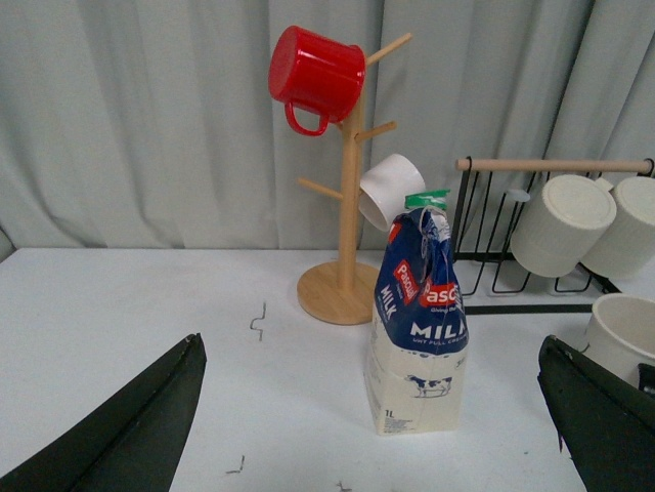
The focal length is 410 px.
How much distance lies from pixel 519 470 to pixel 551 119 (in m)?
0.427

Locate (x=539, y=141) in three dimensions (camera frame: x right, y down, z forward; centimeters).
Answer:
(28.5, -14.8, 54.6)

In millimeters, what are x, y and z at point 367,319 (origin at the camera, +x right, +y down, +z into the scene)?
(48, 80, 491)

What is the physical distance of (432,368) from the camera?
31.2cm

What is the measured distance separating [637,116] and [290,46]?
446 millimetres

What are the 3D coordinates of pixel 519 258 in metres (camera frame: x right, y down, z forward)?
(0.233, 0.008, 0.495)

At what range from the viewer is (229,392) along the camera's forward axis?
1.334ft

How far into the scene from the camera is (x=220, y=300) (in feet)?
1.737

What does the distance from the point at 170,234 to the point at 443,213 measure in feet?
1.506

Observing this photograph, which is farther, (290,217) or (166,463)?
(290,217)

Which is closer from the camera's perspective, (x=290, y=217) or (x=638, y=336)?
(x=638, y=336)

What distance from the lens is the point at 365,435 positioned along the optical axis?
1.208 feet

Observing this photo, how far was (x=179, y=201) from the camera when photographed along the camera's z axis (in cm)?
56.5

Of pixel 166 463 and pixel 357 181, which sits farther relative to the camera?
pixel 357 181

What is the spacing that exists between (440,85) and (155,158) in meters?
0.374

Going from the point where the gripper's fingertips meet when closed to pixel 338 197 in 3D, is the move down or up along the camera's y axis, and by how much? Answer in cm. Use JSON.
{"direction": "up", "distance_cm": 8.3}

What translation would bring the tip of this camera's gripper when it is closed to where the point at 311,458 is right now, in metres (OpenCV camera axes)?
(-0.023, 0.155, 0.247)

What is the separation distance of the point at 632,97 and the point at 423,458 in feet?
1.609

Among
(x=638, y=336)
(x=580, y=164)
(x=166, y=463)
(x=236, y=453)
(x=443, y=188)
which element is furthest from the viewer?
(x=443, y=188)

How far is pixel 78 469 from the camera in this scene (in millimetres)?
60

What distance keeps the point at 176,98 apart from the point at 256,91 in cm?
9.4

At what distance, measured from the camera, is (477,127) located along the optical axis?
0.525m

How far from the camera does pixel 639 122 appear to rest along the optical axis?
512mm

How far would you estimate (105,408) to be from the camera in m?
0.072

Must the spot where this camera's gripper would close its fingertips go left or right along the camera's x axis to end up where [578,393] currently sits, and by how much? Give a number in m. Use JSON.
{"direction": "right", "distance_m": 0.044}

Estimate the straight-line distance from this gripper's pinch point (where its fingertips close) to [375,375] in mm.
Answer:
278

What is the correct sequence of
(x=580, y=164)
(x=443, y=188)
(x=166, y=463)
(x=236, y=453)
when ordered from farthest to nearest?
1. (x=443, y=188)
2. (x=580, y=164)
3. (x=236, y=453)
4. (x=166, y=463)
